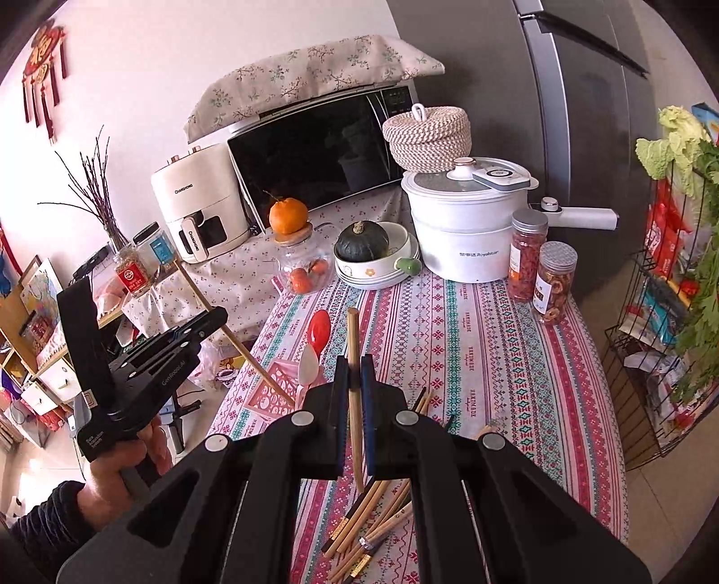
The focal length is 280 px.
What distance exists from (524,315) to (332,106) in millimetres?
574

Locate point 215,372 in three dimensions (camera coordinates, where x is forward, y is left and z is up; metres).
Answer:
(0.700, 0.399, -0.215)

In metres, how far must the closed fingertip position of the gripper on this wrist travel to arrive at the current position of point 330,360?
0.31

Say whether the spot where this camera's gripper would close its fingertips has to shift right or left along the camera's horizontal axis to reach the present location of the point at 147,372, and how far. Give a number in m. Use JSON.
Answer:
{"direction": "left", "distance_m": 0.147}

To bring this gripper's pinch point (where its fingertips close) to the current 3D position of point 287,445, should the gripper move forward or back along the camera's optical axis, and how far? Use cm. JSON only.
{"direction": "back", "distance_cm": 6.4}

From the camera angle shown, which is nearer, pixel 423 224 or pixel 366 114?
pixel 423 224

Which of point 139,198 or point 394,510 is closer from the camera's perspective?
point 394,510

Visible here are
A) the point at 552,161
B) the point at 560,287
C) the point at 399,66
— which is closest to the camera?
the point at 560,287

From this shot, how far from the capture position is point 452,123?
14.62 inches

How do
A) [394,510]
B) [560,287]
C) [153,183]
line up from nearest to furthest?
[394,510] < [560,287] < [153,183]

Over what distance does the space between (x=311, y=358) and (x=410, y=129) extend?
1.264ft

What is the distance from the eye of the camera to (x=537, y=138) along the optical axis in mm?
430

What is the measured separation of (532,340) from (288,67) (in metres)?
0.68

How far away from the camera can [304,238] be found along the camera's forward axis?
540mm

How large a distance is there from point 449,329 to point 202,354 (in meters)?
0.65

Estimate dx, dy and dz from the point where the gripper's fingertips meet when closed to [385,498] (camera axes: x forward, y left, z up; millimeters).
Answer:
(119, -33, -188)

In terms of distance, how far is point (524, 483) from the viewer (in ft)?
0.16

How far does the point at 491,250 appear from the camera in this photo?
1.324 ft

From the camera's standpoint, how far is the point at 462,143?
407 mm

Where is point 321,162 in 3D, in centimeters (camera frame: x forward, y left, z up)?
(58.7, 7.6, 31.3)

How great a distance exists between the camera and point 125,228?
2.430 ft

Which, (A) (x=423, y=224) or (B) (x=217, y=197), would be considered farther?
(B) (x=217, y=197)

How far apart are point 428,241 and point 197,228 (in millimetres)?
527

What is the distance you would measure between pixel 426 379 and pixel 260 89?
2.046 ft

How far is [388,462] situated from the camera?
66mm

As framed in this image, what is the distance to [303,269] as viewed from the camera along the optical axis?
0.61 metres

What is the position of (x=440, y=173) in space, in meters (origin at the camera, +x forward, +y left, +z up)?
(0.457, -0.158, 0.228)
